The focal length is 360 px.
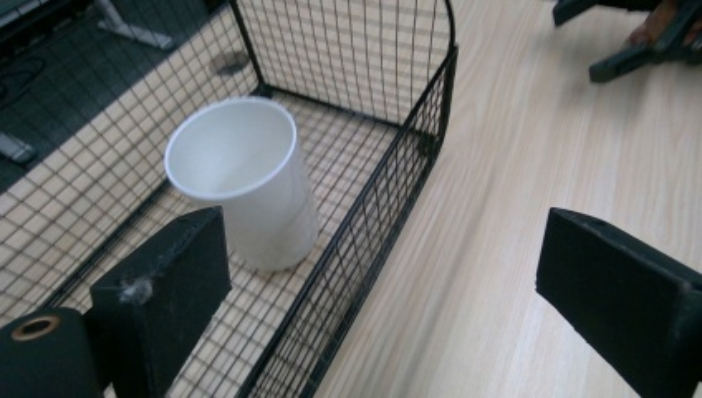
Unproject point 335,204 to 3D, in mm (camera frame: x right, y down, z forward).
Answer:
(-13, 4, 298)

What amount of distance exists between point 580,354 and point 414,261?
0.384 ft

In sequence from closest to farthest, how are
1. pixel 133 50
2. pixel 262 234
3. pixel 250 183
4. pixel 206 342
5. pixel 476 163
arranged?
pixel 262 234 → pixel 206 342 → pixel 250 183 → pixel 476 163 → pixel 133 50

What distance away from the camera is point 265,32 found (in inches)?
17.85

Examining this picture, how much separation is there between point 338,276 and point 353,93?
0.200 meters

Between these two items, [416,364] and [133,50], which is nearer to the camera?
[416,364]

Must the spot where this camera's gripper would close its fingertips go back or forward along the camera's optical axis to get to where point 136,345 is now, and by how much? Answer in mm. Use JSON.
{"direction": "back", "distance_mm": 56}

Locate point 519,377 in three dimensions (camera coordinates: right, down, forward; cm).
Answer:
(10.3, 10.9, 21.8)

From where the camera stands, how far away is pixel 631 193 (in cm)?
28.2

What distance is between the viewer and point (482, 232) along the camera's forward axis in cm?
27.5

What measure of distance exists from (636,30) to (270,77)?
39.4 centimetres

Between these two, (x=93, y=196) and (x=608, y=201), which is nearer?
(x=608, y=201)

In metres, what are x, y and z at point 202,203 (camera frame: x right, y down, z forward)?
(-0.074, 0.002, 0.180)

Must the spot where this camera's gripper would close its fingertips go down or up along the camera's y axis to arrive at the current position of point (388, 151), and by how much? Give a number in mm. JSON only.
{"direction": "up", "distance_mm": 32}

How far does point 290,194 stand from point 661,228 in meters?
0.273

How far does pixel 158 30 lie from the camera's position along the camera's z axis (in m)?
1.633

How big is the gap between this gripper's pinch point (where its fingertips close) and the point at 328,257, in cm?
5.6

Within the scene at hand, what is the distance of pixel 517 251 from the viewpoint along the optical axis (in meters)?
0.264

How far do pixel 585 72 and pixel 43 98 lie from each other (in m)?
1.898

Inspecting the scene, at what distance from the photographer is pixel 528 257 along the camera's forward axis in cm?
26.0

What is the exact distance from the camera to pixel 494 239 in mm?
270

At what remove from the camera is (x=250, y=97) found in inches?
14.84

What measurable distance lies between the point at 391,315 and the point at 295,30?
369 mm

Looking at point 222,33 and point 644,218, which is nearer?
point 644,218

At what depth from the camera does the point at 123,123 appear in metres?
0.374

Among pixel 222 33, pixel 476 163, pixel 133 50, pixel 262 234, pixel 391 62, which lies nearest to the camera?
pixel 262 234

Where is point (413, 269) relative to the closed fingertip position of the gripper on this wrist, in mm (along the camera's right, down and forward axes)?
(36, 44, 149)
